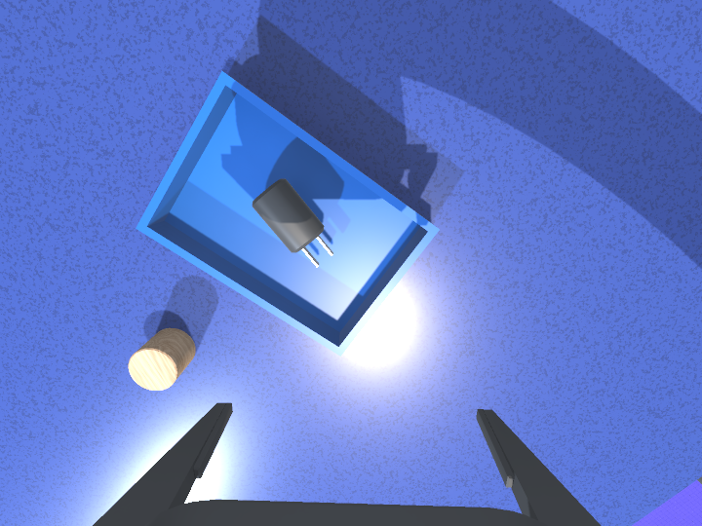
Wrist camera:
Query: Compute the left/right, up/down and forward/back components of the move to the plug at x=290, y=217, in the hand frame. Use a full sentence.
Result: The three-part move needed to put the fingertips on the plug at x=290, y=217 is 1.6 inches to the left, 2.1 inches up and 4.3 inches forward.
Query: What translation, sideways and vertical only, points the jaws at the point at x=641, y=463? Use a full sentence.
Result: Lining the jaws up with the point at x=641, y=463 requires a translation of 9.7 inches to the right and 6.5 inches down.
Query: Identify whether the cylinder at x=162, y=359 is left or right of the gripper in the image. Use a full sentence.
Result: In this image, the cylinder at x=162, y=359 sits on the gripper's left.
